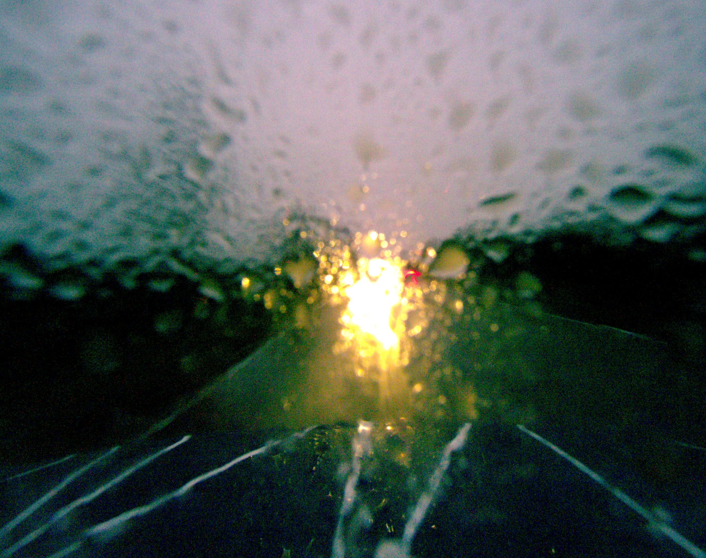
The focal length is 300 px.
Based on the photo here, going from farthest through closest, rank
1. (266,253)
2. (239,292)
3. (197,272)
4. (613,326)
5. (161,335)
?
(266,253) → (239,292) → (197,272) → (161,335) → (613,326)

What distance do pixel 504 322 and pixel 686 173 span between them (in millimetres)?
8843

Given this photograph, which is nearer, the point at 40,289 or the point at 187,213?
the point at 187,213

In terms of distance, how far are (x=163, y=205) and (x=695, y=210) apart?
19.6m

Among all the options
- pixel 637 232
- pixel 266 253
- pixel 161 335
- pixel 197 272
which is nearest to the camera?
pixel 161 335

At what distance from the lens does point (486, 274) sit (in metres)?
25.6

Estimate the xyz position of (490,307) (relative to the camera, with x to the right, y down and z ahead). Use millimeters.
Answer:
(5615, 1172, 11969)

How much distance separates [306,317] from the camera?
11.3 m

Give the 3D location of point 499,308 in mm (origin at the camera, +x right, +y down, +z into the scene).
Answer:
(5870, 1186, 11703)

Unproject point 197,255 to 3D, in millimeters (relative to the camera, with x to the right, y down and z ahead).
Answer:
(-5118, -772, 10216)

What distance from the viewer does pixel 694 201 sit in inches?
438

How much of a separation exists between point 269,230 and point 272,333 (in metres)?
19.2

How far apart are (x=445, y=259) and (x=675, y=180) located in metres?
30.2

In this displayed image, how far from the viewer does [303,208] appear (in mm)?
27636

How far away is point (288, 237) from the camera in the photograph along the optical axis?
1081 inches

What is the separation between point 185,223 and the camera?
10.9 meters

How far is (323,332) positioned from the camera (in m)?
8.26

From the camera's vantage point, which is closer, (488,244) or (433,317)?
(433,317)

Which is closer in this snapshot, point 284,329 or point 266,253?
point 284,329

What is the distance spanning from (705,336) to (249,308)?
1548 cm

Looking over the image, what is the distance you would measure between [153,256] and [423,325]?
319 inches

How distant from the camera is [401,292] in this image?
2101 centimetres

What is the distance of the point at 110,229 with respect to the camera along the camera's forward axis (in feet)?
28.1
